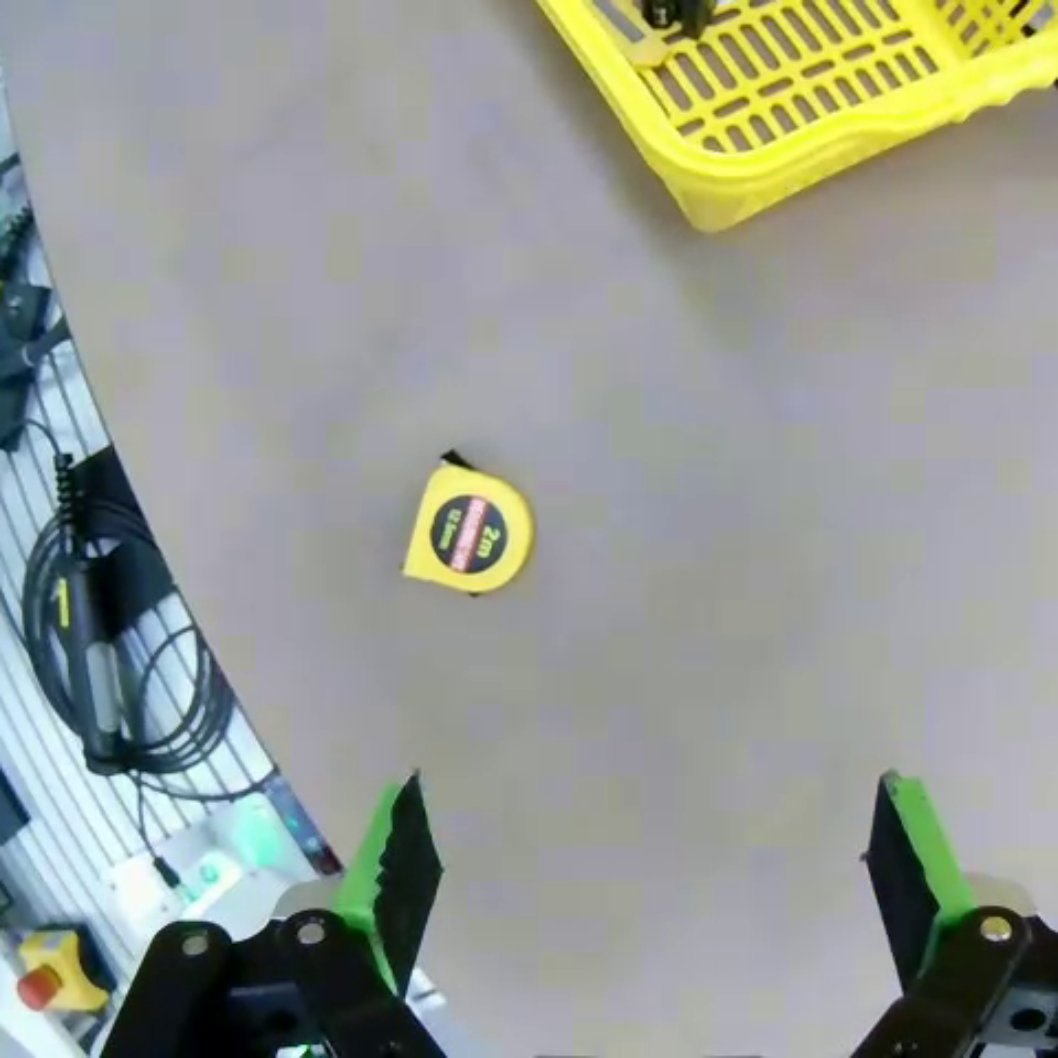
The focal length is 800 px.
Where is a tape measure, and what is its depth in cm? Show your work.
Location: (474, 530)
Edge pixels: (457, 589), (488, 477)
Apparent span = √((488 - 457)² + (589 - 477)²) = 116 px
True span ≈ 5.8 cm
Distance from the camera = focal length × true span / apparent span = 800 × 5.8 / 116 = 40.0 cm
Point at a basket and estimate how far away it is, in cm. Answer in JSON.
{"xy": [792, 89], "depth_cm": 37.3}
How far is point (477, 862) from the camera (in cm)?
42.7
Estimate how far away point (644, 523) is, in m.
0.406
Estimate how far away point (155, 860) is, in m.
0.532
